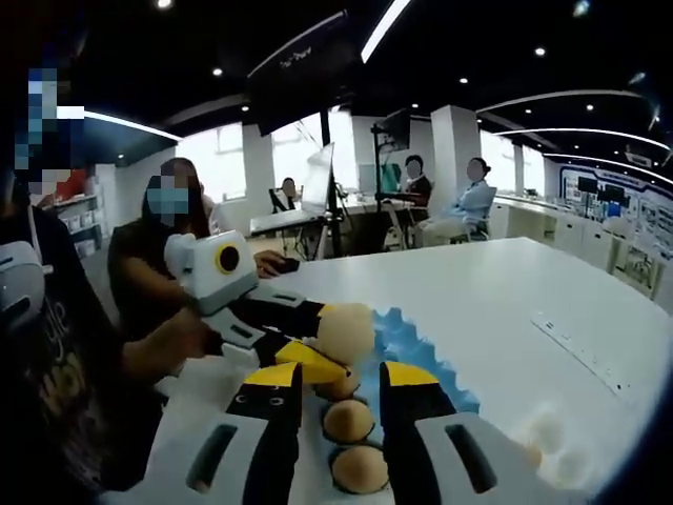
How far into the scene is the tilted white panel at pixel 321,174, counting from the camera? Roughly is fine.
0.7 m
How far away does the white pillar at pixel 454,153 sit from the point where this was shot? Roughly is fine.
3.3 m
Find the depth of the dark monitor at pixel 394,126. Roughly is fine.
1.5 m
